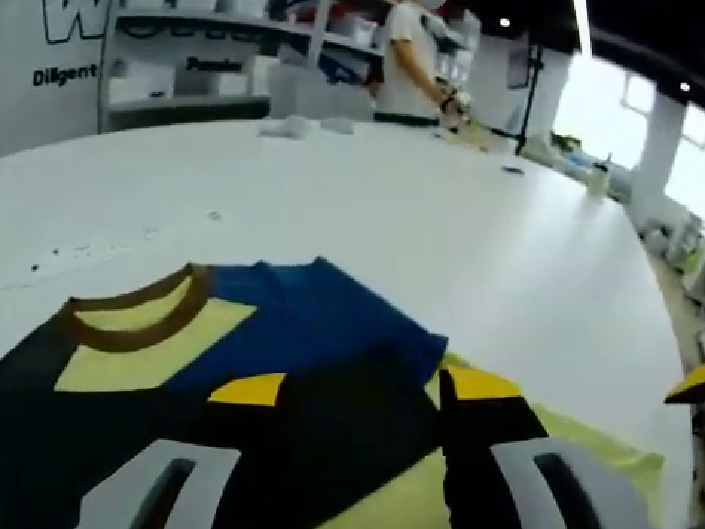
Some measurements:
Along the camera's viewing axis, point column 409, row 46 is 1.23 m out.
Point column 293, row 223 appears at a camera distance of 0.37 m.
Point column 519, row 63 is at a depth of 1.45 m.
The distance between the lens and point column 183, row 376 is 0.17 m.
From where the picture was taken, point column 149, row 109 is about 1.71 m away.
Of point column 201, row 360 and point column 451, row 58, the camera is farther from point column 451, row 58.
